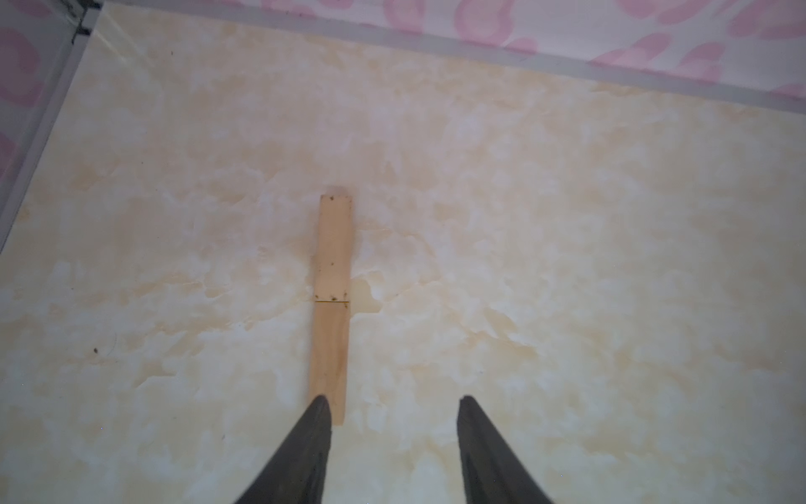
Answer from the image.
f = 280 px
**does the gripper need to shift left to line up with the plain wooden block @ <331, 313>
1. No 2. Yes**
2

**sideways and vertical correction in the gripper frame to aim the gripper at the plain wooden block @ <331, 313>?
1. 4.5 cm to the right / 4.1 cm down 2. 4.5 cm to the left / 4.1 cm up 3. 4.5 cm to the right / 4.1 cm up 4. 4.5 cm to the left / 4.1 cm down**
4

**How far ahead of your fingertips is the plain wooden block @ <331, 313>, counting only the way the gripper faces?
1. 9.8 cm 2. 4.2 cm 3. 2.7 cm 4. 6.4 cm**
1

